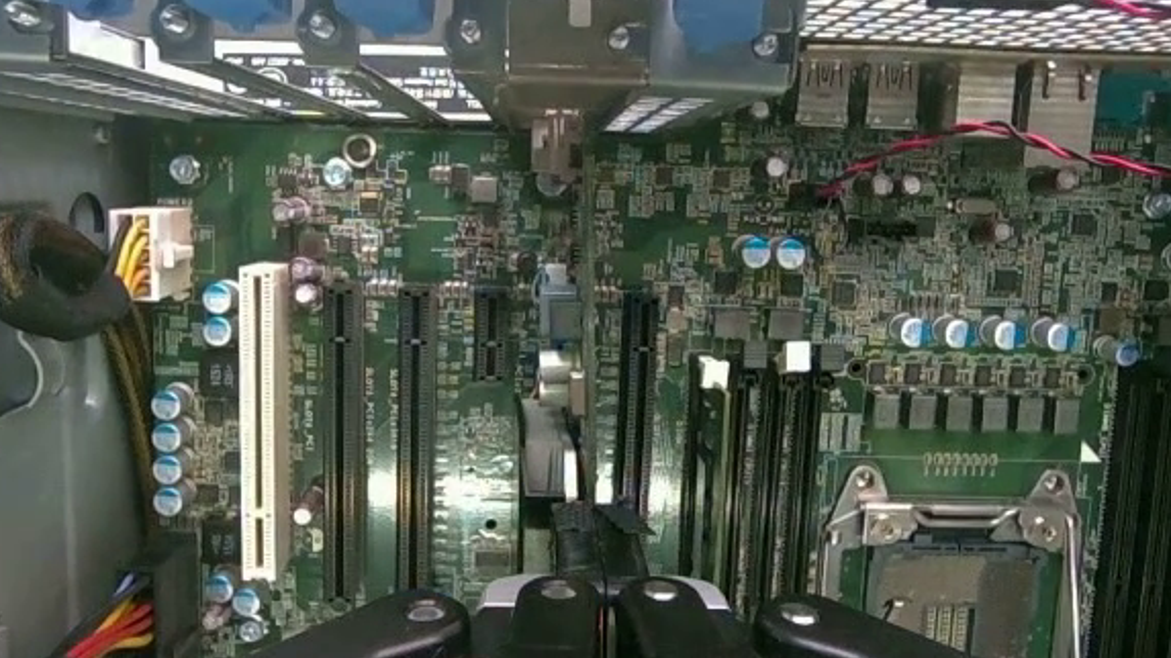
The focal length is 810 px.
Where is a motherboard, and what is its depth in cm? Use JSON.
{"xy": [438, 346], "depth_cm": 22.5}
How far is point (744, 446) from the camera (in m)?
0.228
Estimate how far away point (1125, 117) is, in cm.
21.9
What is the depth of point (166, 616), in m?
0.211
